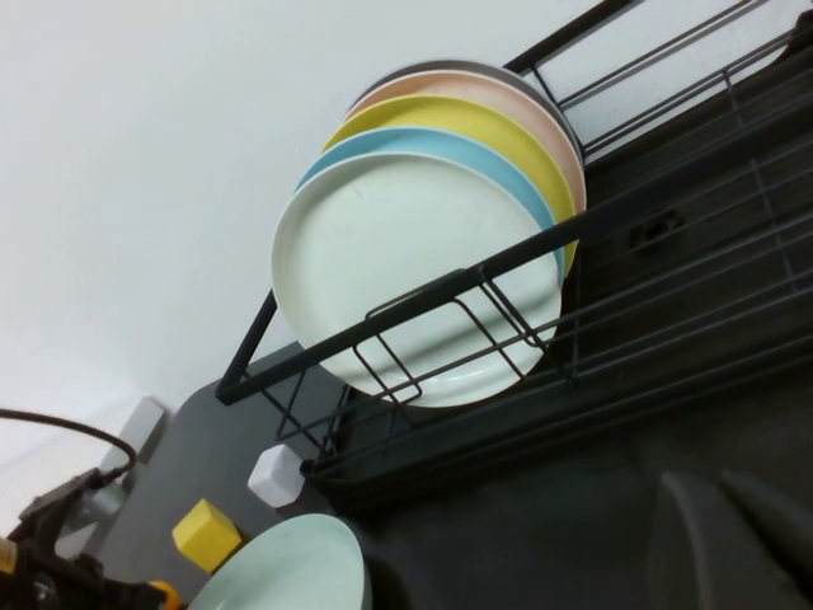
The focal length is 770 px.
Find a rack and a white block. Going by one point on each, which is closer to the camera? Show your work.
Rack: at (690, 282), depth ≈ 48.2 cm
White block: at (275, 479), depth ≈ 59.7 cm
Depths: 48.2 < 59.7
Closer: rack
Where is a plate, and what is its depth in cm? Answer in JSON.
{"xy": [382, 223], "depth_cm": 47.5}
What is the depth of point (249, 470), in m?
0.67
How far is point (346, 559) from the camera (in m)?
0.51
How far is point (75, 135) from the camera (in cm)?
73.8
